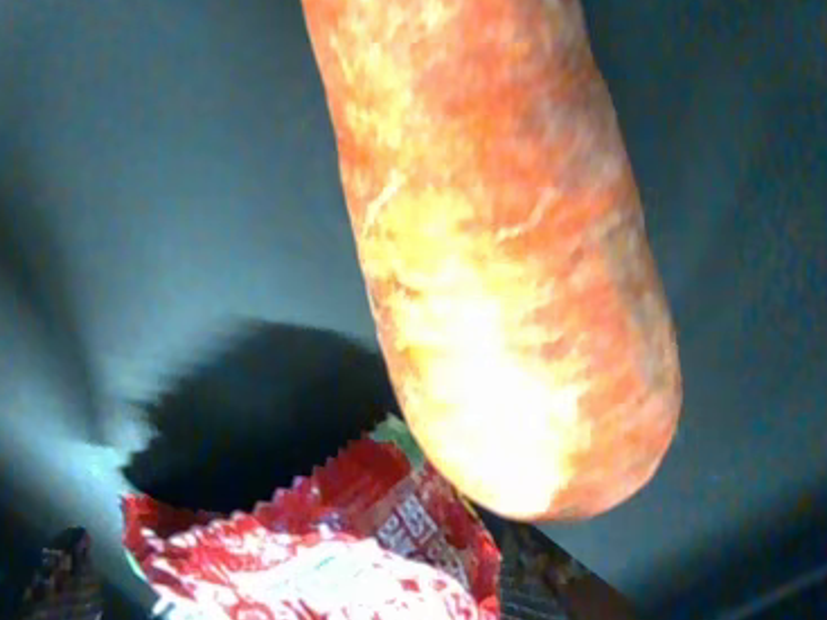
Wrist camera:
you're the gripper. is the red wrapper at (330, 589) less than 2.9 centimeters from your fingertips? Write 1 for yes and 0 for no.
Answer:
1
